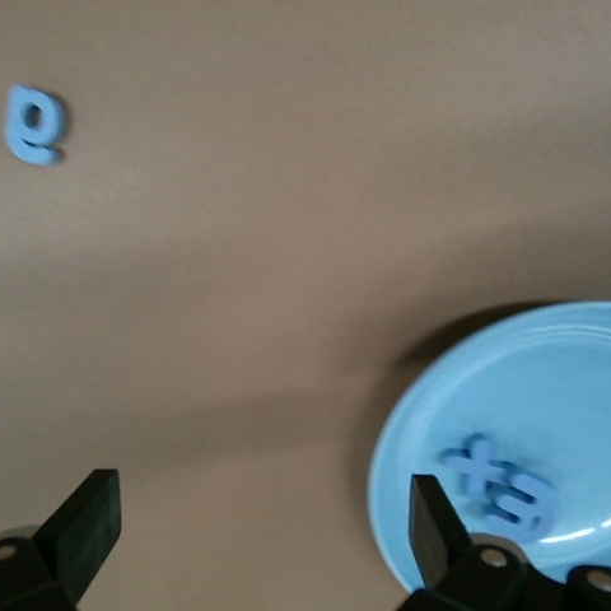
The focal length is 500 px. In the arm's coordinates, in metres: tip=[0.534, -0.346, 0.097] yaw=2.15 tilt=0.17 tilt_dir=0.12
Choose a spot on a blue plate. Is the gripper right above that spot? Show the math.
Blue plate: at (582, 391)
Where the gripper would land: (292, 379)
Error right in the image ~ 0.149 m
Error up in the image ~ -0.003 m
Image right, in the arm's axes = (cos(yaw), sin(yaw)) = (cos(2.15), sin(2.15)) = (-0.547, 0.837)
Image up, in the arm's axes = (-sin(yaw), cos(yaw)) = (-0.837, -0.547)
Move = error right * image right + error up * image up = 0.149 * (-0.547, 0.837) + (-0.003) * (-0.837, -0.547) = (-0.079, 0.126) m
Goal = tip + move = (0.534, -0.346) + (-0.079, 0.126) = (0.455, -0.220) m
Length of the move = sqrt((-0.079)**2 + 0.126**2) = 0.149 m
Lined up (within 0.02 m)? 0.149 >= 0.02, so no
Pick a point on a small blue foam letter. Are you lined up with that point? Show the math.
Small blue foam letter: at (36, 117)
Where the gripper would land: (292, 379)
Error right in the image ~ -0.122 m
Error up in the image ~ 0.136 m
Image right, in the arm's axes = (cos(yaw), sin(yaw)) = (cos(2.15), sin(2.15)) = (-0.547, 0.837)
Image up, in the arm's axes = (-sin(yaw), cos(yaw)) = (-0.837, -0.547)
Move = error right * image right + error up * image up = -0.122 * (-0.547, 0.837) + 0.136 * (-0.837, -0.547) = (-0.047, -0.177) m
Goal = tip + move = (0.534, -0.346) + (-0.047, -0.177) = (0.487, -0.523) m
Length of the move = sqrt((-0.047)**2 + (-0.177)**2) = 0.183 m
Lined up (within 0.02 m)? 0.183 >= 0.02, so no
